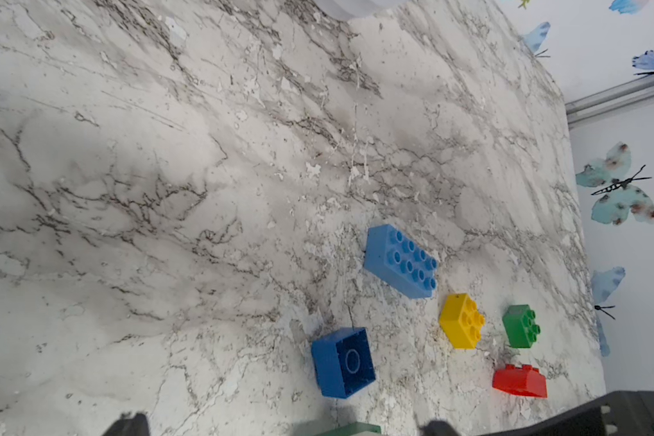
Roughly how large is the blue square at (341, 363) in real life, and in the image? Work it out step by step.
True span ≈ 3.8 cm
Endpoints: (315, 369), (371, 357)
Span in pixels = √((371 - 315)² + (369 - 357)²) = 57 px
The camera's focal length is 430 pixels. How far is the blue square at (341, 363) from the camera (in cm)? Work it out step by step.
Distance from the camera = focal length × true span / span in pixels = 430 × 3.8 / 57 = 28.7 cm
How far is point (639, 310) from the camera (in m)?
0.695
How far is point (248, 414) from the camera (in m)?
0.236
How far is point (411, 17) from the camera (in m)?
0.472
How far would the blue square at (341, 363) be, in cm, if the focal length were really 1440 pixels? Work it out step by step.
Distance from the camera = focal length × true span / span in pixels = 1440 × 3.8 / 57 = 96.0 cm
